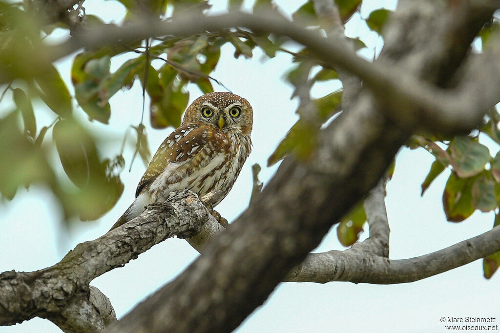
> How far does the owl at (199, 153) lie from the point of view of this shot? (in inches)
approximately 28 in
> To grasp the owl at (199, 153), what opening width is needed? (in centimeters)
approximately 7 cm
